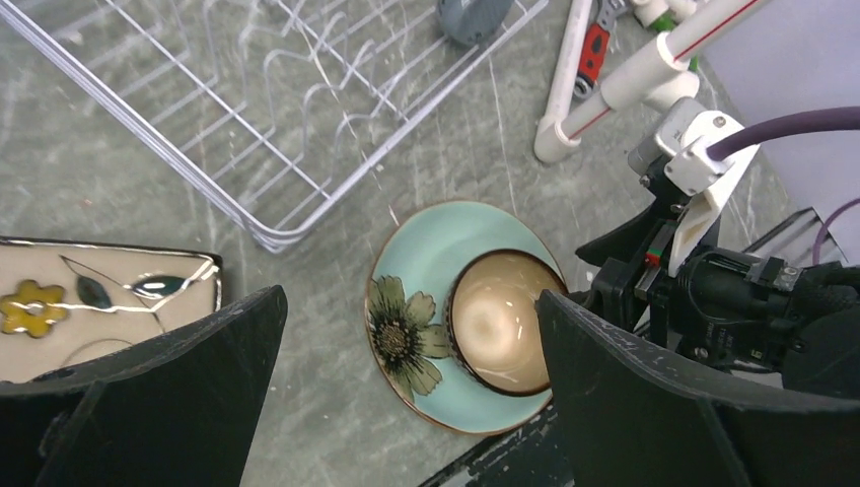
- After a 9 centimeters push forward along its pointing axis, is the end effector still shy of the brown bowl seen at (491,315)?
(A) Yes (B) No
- A
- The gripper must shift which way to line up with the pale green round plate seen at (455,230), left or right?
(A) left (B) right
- B
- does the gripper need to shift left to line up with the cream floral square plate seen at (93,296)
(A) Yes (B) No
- A
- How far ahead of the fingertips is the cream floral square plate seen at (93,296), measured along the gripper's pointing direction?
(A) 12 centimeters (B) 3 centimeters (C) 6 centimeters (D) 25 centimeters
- C
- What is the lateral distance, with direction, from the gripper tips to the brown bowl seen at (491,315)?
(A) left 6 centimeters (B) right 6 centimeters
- B
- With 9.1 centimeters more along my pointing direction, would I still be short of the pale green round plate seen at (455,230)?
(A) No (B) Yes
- B
